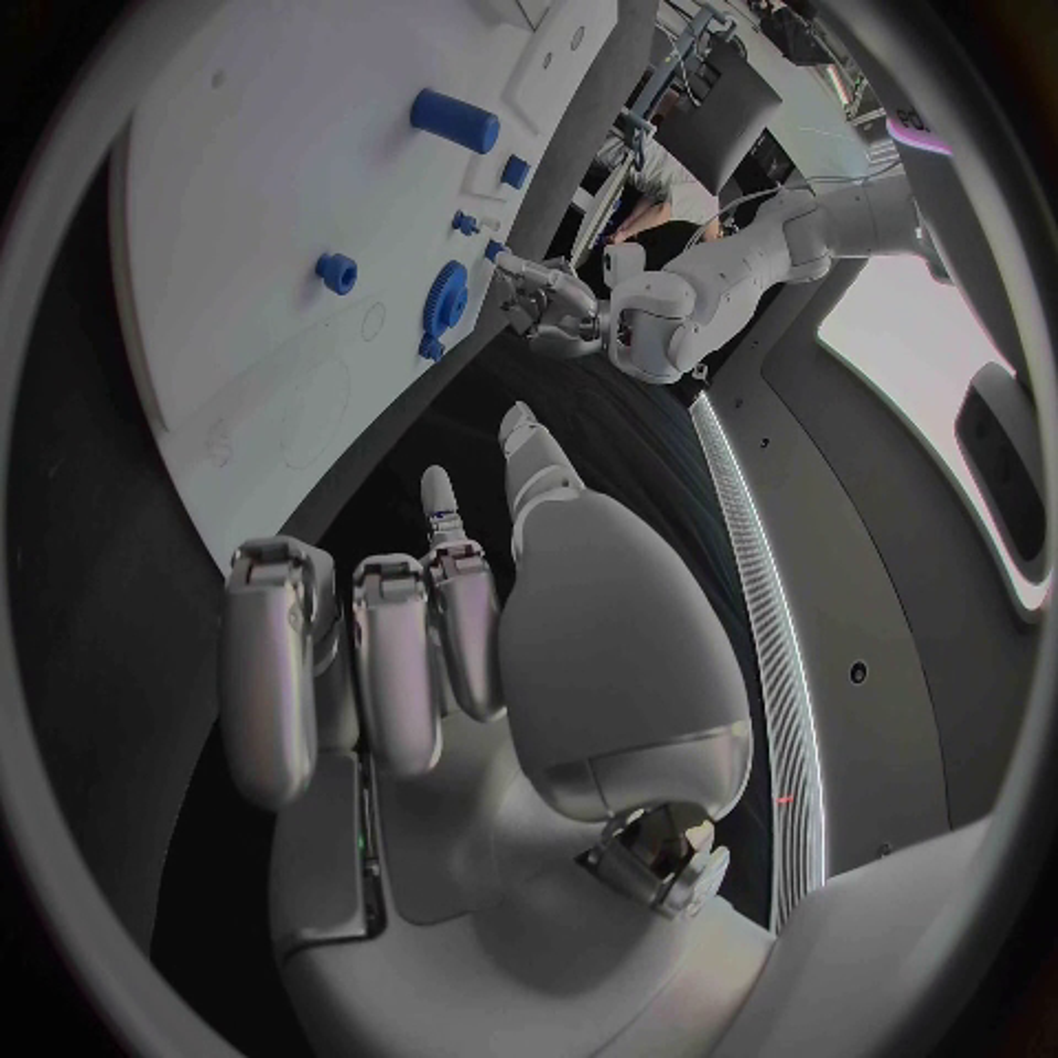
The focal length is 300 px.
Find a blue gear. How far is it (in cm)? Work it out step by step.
Location: (446, 303)
Edges: (432, 336), (461, 265)
Size in the image = √((461 − 432)² + (336 − 265)²) = 77 px
True size ≈ 5.9 cm
Depth = focal length × true size ÷ size in the image = 300 × 5.9 ÷ 77 = 23.0 cm
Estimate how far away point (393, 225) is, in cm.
12.3
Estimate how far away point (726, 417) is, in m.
2.15
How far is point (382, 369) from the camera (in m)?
0.21
